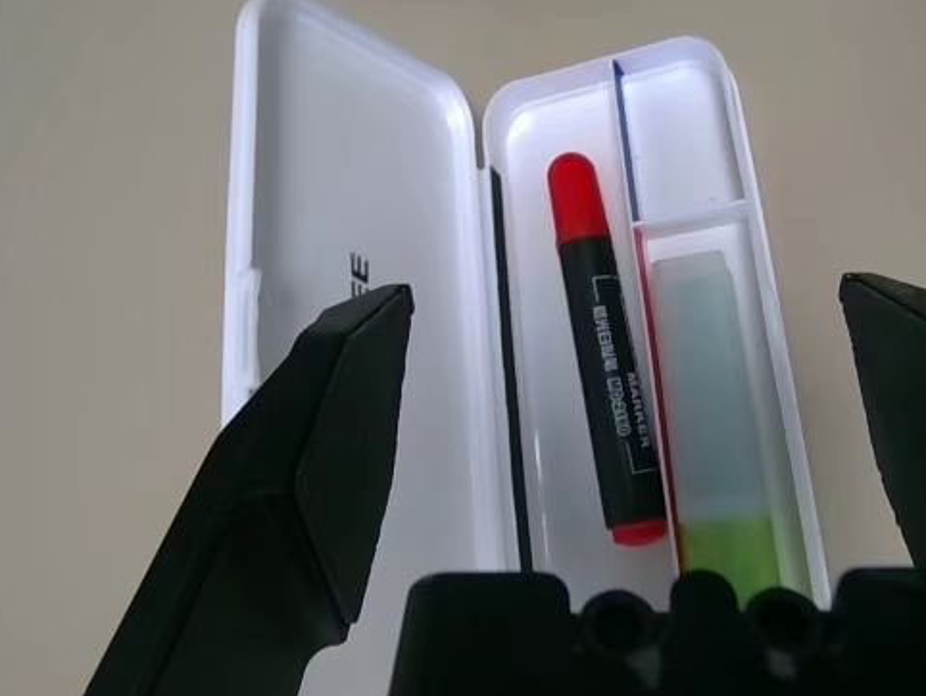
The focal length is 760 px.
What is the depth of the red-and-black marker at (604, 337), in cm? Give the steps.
Actual size ~ 12.4 cm
Edge pixels: (573, 155), (641, 545)
Size in pixels = sqrt((641 - 573)**2 + (545 - 155)**2) = 396 px
Depth = focal length * actual size / size in pixels = 760 * 12.4 / 396 = 23.8 cm
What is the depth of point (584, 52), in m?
0.275
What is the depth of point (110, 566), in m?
0.272
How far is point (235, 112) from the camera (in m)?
0.189
